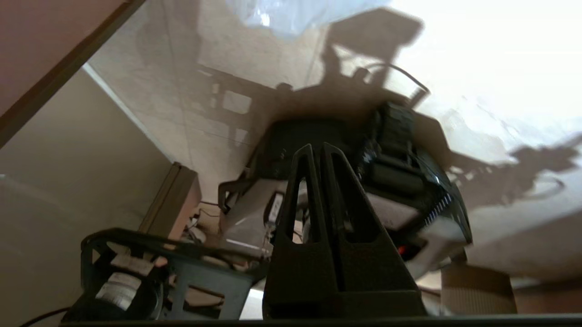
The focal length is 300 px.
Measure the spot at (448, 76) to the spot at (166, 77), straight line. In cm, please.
63.7 cm

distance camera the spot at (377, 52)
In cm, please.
56.4 cm

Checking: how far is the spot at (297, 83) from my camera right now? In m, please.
0.671 m

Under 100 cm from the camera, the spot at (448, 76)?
yes

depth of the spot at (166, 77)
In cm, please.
74.2 cm

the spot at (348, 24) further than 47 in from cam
no

